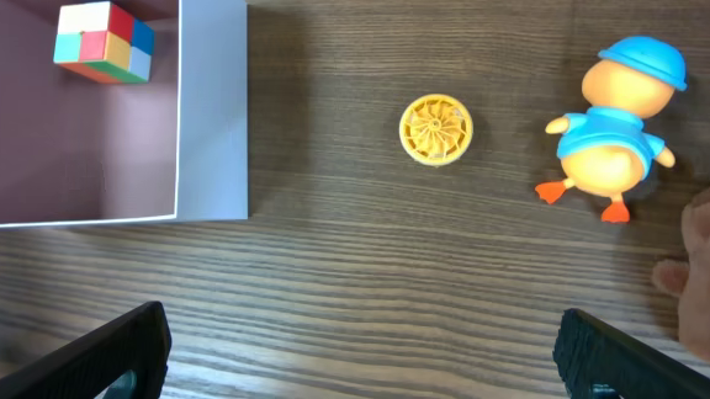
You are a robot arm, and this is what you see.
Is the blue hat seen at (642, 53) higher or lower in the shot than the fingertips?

higher

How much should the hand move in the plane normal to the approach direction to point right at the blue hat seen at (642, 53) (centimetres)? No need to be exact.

right 16cm, up 4cm

